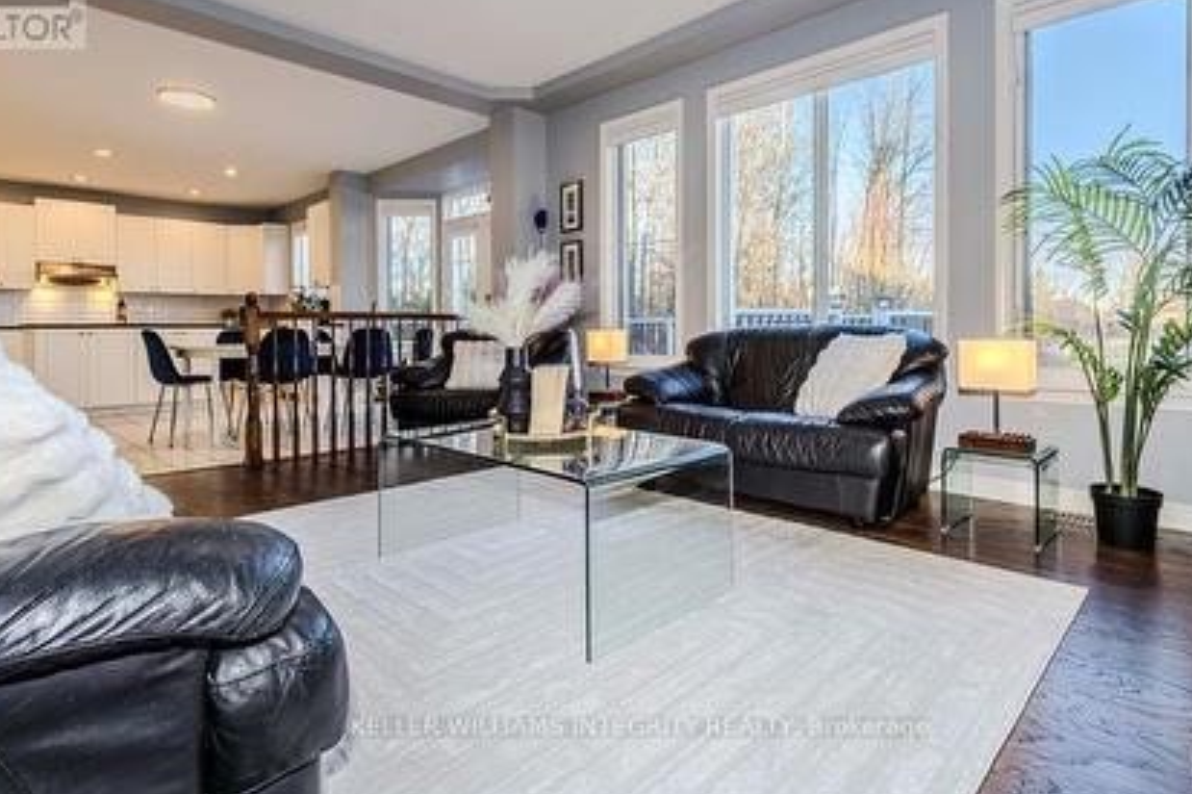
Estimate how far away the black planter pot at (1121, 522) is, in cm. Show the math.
Edges: (1090, 498), (1163, 498)
Actual size ≈ 28.9 cm
Apparent size = 1163 - 1090 = 73 px
Focal length ≈ 670 px
Depth = focal length · actual size / apparent size = 670 · 28.9 / 73 = 265.2 cm
